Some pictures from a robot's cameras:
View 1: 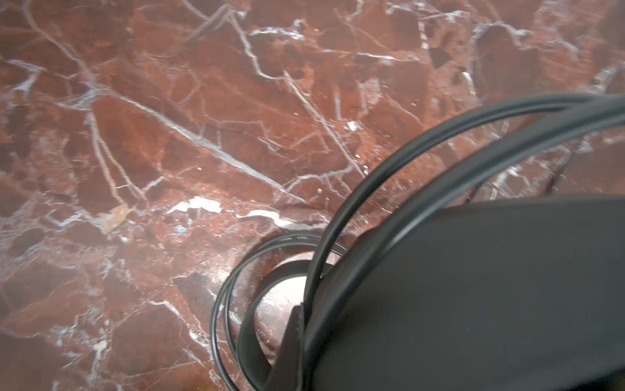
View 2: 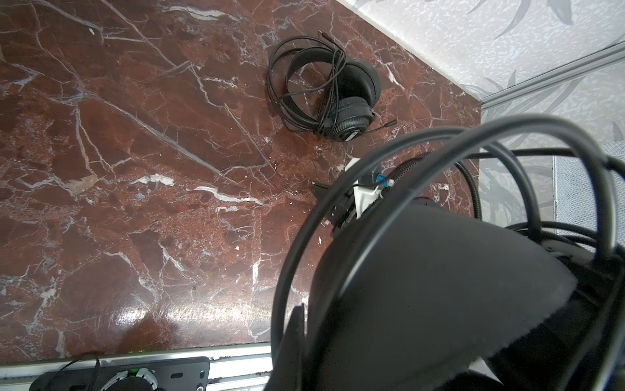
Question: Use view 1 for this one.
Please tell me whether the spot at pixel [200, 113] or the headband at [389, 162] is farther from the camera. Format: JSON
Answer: {"result": "spot at pixel [200, 113]"}

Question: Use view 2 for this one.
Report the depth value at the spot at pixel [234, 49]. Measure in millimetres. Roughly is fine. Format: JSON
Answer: {"result_mm": 406}

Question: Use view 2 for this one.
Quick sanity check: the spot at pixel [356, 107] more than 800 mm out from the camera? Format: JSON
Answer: {"result": false}

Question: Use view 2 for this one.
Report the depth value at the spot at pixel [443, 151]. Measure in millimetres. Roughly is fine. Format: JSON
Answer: {"result_mm": 67}

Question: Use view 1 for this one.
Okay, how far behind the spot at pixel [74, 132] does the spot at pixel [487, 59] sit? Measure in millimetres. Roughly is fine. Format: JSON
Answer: {"result_mm": 51}

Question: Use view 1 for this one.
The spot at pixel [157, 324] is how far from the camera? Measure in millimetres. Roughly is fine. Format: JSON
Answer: {"result_mm": 248}

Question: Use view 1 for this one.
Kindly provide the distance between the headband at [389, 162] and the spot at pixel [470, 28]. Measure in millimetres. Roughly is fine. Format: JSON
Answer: {"result_mm": 296}

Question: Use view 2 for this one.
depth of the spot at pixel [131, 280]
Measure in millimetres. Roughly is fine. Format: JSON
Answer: {"result_mm": 319}

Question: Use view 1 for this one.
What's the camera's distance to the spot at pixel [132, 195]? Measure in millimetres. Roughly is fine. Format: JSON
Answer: {"result_mm": 230}

